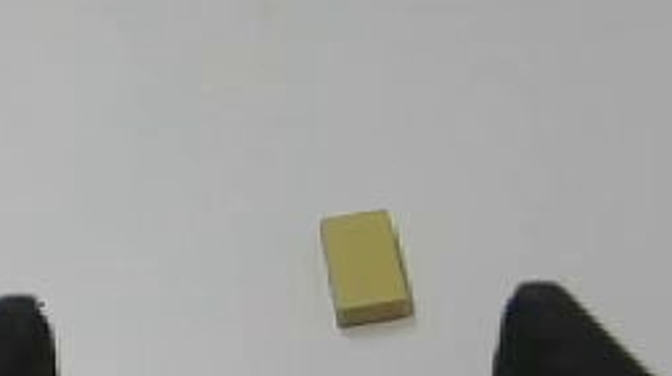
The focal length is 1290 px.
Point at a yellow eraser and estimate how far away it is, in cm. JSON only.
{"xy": [366, 260], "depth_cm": 37.3}
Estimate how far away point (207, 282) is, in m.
0.384
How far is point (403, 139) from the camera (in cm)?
41.2
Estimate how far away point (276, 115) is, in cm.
42.1
